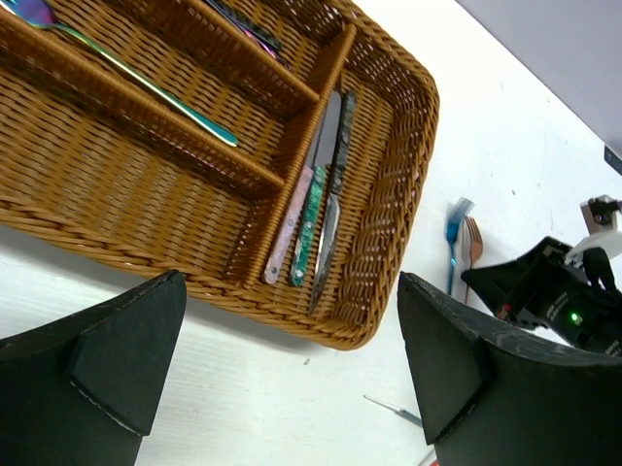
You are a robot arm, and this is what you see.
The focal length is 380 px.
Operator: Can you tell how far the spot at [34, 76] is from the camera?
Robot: Roughly 10.2 inches.
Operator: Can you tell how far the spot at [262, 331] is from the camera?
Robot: Roughly 13.4 inches.
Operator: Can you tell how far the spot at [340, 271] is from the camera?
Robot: Roughly 14.7 inches.
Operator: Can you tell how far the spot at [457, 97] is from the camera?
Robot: Roughly 20.0 inches.
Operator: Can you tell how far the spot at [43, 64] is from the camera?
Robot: Roughly 9.6 inches.
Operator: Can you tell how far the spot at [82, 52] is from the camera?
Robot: Roughly 10.8 inches.
